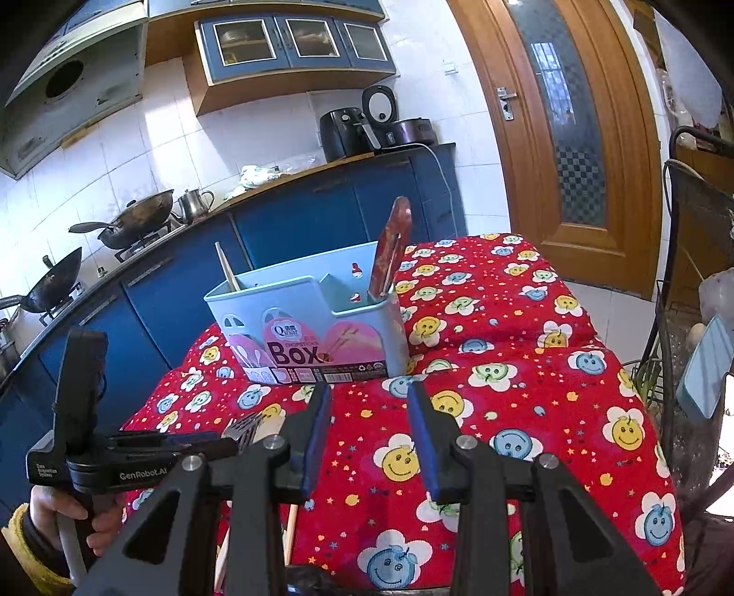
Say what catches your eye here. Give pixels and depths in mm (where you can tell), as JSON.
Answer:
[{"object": "wooden door", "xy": [564, 137], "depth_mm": 853}, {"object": "red-handled utensil", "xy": [390, 247], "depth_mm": 179}, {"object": "wire rack", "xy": [688, 321]}]

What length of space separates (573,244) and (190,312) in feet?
5.434

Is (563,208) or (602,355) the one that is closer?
(602,355)

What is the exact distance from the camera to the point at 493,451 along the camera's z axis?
0.230 ft

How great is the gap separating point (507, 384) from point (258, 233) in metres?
0.807

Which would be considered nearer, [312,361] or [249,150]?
[312,361]

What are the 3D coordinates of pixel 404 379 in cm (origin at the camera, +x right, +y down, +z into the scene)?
(3.2, 5.3, 23.9)

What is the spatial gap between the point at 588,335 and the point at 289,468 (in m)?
0.298

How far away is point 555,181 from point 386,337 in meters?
1.365

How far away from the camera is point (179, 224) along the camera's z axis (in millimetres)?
979

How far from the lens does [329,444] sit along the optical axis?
19.7 cm

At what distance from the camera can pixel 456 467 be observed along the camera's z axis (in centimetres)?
7.0

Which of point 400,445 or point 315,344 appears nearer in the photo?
point 400,445

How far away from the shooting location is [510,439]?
6.19 inches

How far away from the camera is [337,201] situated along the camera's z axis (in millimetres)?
955

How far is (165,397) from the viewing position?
317 millimetres

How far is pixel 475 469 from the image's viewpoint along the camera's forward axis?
64 millimetres

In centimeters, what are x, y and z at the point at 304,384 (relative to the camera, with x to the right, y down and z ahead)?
(-6.4, 6.7, 27.5)
